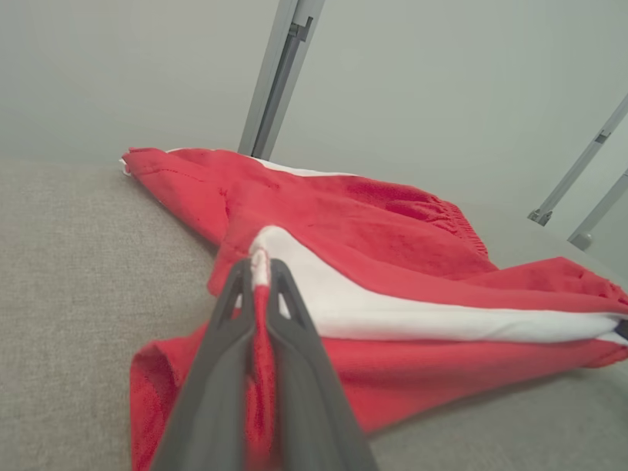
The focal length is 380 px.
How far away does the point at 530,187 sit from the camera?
44.99 inches

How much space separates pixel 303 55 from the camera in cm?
61.0

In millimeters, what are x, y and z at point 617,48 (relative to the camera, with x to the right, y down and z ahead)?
(700, -432, 940)

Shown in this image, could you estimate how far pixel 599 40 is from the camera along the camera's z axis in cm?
89.5

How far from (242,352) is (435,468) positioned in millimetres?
131

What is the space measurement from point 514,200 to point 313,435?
1231 millimetres

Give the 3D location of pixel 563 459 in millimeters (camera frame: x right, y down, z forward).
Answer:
(124, 111, 196)

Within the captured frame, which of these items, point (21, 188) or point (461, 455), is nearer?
point (461, 455)

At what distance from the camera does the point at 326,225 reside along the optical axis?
0.27 meters

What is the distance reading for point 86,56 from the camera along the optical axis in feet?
1.48

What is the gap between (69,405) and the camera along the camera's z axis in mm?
121

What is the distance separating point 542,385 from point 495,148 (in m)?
0.84

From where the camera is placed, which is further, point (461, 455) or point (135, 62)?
point (135, 62)

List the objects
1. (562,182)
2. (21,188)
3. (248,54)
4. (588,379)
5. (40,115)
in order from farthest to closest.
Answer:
1. (562,182)
2. (248,54)
3. (40,115)
4. (588,379)
5. (21,188)

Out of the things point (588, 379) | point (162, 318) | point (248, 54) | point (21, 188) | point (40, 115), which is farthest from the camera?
point (248, 54)

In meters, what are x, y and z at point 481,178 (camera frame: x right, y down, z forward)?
(0.420, -0.143, 1.016)

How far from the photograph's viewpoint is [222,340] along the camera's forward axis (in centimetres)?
7.6

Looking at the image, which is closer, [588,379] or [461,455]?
[461,455]

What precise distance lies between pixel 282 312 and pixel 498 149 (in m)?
1.02

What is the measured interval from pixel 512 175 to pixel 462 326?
1.04 m

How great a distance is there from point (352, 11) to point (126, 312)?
1.977 feet

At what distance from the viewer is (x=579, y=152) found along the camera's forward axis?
45.03 inches

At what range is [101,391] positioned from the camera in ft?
0.43
